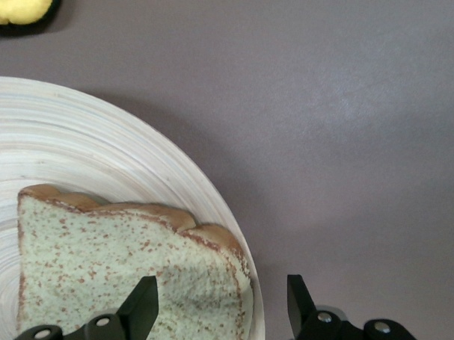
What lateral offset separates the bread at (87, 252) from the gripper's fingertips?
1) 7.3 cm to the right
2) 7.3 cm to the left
2
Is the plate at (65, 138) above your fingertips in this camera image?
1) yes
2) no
1
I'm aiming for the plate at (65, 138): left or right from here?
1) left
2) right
1
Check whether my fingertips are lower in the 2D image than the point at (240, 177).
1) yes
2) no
1
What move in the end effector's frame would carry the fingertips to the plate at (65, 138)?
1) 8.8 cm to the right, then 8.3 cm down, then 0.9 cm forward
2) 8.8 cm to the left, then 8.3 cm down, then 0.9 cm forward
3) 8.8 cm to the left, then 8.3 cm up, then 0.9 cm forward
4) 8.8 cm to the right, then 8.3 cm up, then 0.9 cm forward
3
